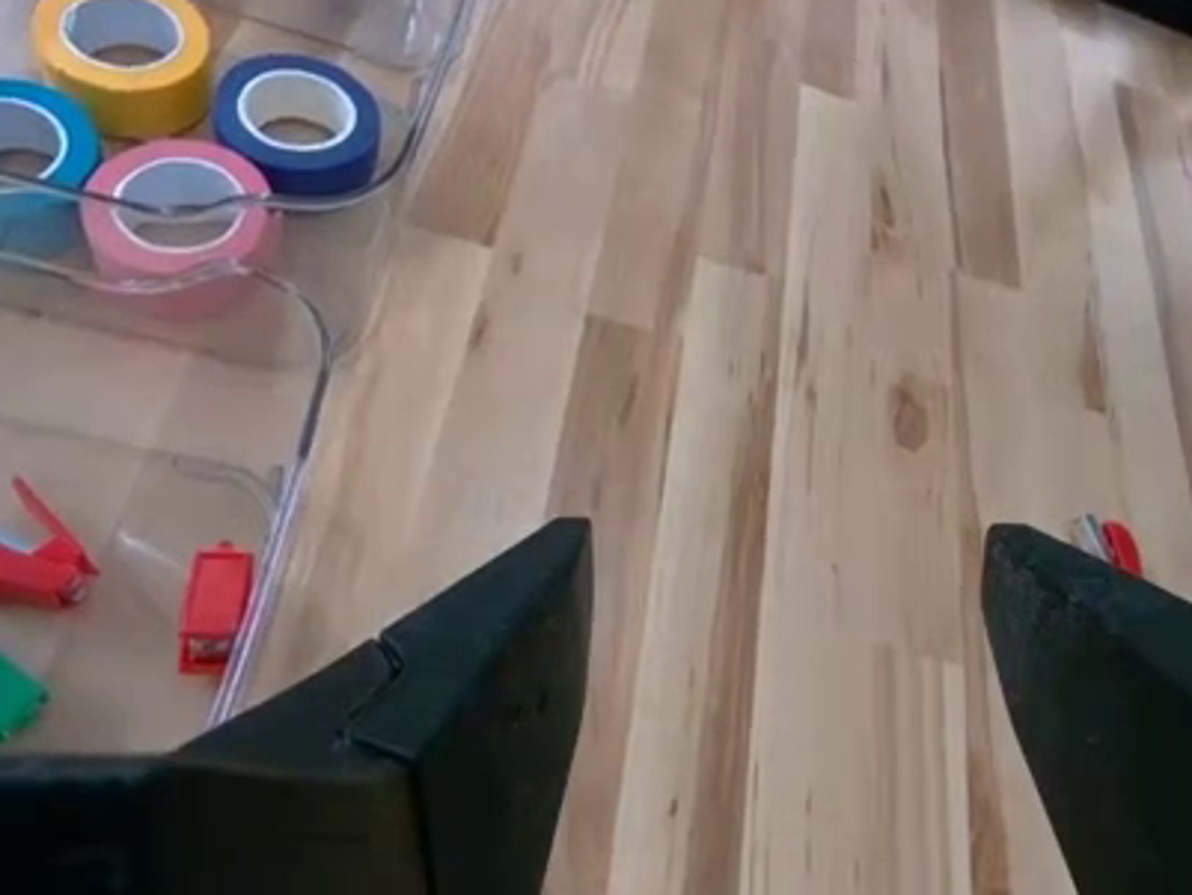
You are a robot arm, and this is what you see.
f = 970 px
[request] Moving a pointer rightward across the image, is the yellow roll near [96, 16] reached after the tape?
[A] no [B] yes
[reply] [A] no
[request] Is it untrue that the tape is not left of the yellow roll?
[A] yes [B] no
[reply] [B] no
